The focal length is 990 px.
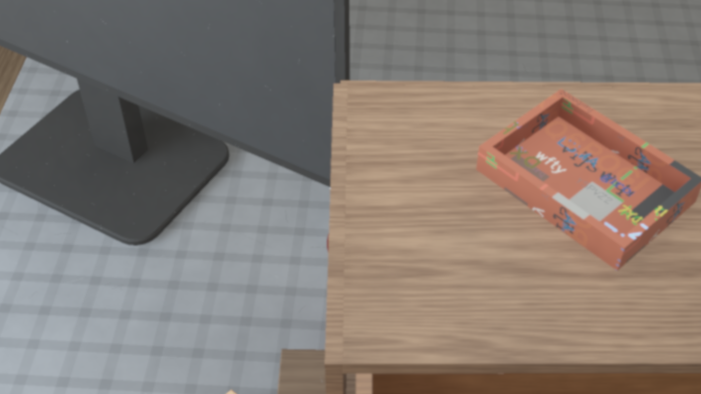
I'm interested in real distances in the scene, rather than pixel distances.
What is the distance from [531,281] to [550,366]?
50 mm

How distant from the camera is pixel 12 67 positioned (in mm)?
2629

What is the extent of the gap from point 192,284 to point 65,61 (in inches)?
10.24

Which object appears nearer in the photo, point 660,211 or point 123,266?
point 660,211

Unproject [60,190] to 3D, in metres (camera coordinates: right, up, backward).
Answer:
(-0.309, 0.007, -1.065)

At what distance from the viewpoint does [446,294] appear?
49.7 centimetres

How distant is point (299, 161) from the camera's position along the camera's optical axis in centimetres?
91.4

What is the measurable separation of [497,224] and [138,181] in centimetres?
62.6

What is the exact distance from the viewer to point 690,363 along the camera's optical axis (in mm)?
468

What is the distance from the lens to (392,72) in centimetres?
121.1

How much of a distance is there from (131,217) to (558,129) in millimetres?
584

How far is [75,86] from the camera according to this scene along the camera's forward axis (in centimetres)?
119.4

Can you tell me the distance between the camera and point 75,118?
1141 mm

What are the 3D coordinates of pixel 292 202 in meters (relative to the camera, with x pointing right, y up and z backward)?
(-0.062, -0.006, -1.065)

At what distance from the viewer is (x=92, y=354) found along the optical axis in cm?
93.6
